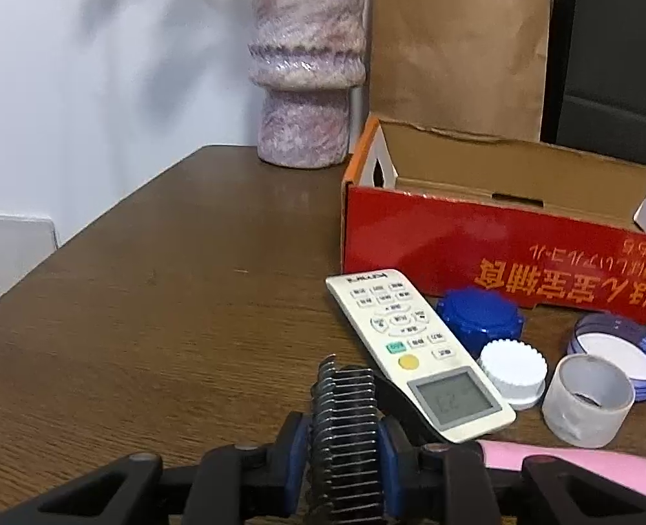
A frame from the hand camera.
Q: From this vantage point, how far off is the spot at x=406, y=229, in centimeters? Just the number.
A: 29.4
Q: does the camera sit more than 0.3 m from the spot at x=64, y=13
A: Yes
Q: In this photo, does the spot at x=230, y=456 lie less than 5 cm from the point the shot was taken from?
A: No
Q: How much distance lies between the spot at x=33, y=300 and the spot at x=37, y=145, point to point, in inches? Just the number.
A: 23.3
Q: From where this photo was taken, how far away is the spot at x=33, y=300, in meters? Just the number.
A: 0.297
